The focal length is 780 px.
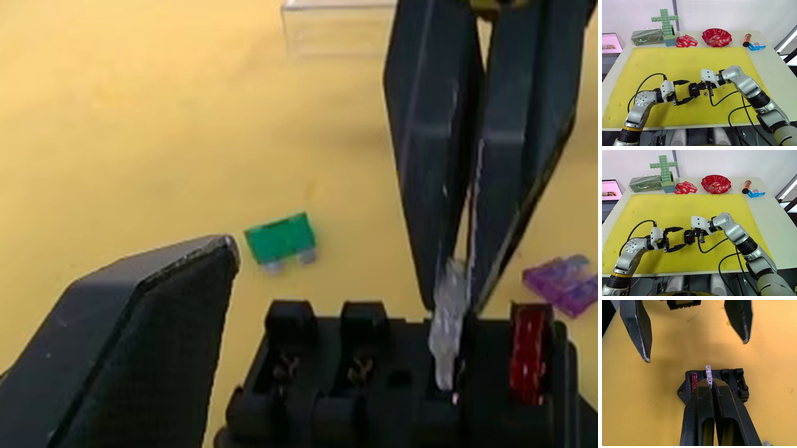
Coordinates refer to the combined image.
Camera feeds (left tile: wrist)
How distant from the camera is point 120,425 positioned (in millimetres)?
72

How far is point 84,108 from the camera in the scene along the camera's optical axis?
0.324 metres

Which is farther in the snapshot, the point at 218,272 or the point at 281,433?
the point at 281,433

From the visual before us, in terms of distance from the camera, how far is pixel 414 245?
12.8 cm

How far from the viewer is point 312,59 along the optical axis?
1.057ft

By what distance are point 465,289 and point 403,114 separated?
0.105 feet

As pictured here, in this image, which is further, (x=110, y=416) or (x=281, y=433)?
(x=281, y=433)

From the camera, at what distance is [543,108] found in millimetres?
123

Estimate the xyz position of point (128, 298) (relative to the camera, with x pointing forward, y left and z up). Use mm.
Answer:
(78, 16, -7)

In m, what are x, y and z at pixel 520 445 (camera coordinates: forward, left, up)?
(0.122, -0.036, -0.036)

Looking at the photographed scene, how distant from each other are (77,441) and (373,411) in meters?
0.081

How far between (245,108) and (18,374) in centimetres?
23.4

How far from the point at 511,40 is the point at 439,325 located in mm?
51

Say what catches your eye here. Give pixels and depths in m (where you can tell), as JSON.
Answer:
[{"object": "clear cover", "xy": [340, 14]}, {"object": "pale grey fuse", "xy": [447, 312], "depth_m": 0.127}, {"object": "red fuse", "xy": [530, 350], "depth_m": 0.128}, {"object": "green fuse", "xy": [281, 243], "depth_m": 0.220}, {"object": "purple fuse", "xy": [567, 286], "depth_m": 0.182}]

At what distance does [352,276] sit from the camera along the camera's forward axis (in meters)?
0.205

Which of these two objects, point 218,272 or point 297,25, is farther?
point 297,25

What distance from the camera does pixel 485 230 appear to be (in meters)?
0.122

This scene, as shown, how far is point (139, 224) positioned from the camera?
0.247 meters
